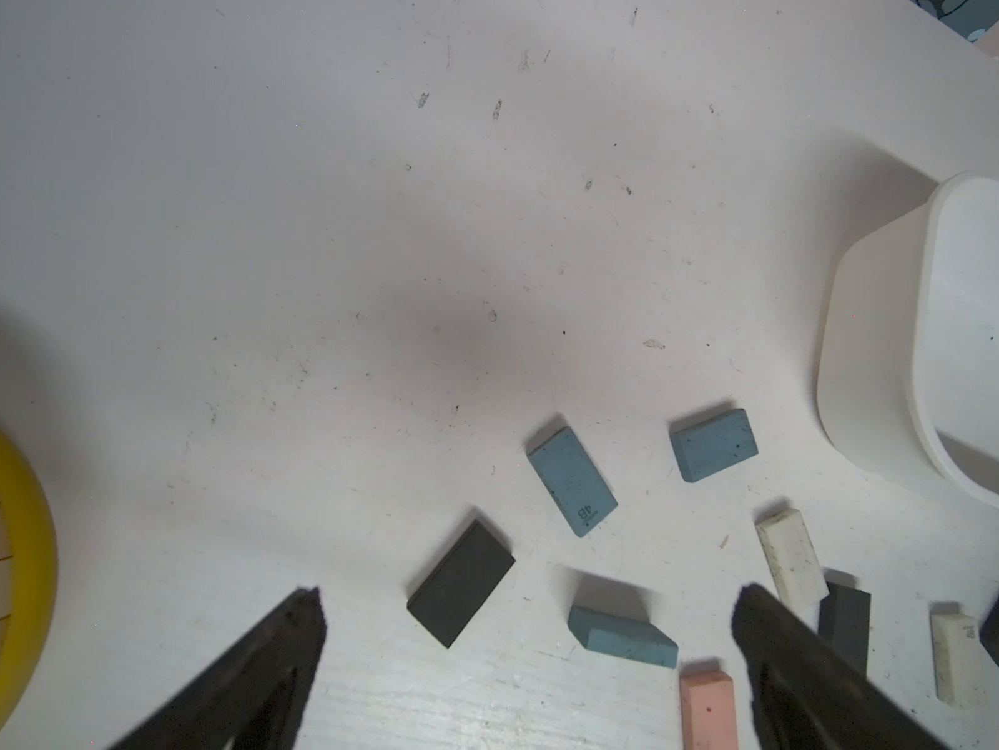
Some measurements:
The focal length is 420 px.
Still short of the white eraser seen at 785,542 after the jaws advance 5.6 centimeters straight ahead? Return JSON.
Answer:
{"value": true}
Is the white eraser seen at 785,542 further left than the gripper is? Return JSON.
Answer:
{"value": false}
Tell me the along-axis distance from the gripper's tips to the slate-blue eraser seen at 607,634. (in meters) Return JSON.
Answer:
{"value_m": 0.053}
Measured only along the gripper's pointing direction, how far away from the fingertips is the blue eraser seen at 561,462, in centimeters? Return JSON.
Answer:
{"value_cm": 10.0}
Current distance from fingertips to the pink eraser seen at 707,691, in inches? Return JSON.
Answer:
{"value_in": 6.8}
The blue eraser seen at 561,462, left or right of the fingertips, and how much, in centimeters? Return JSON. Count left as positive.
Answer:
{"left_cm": -1.8}
